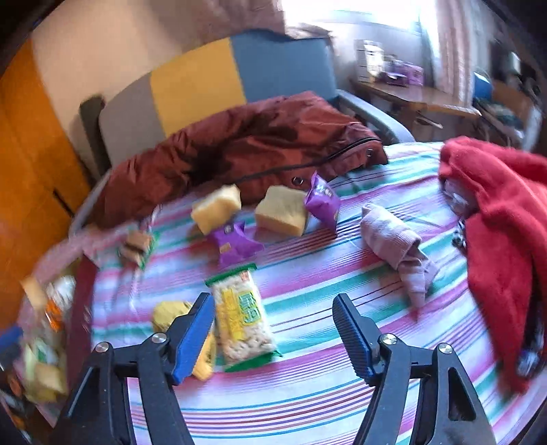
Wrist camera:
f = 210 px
Along the viewing direction, how far away is the spot at (387, 298)?
(A) 11 centimetres
(B) 54 centimetres
(C) 32 centimetres
(D) 19 centimetres
(D)
Give me the depth of the spot at (303, 75).
(A) 140 centimetres
(B) 64 centimetres
(B)
What's the camera depth reading for the spot at (408, 214)?
(A) 50 centimetres
(B) 25 centimetres
(C) 35 centimetres
(B)
distance from camera to the spot at (230, 228)?
(A) 26 centimetres
(B) 6 centimetres
(C) 12 centimetres
(D) 3 centimetres
(A)
Figure out whether the spot at (130, 362) or the spot at (278, 320) is nearer the camera.
(A) the spot at (130, 362)
(B) the spot at (278, 320)
(A)
How long would a straight line from the spot at (130, 362) to the spot at (408, 214) be?
(A) 15 centimetres
(B) 32 centimetres
(C) 7 centimetres
(B)
Estimate how far from the lens the spot at (205, 413) is.
(A) 7 centimetres
(B) 14 centimetres
(B)
Give an estimate of the distance between the spot at (230, 228) and the spot at (205, 413).
(A) 41 centimetres
(B) 22 centimetres
(B)
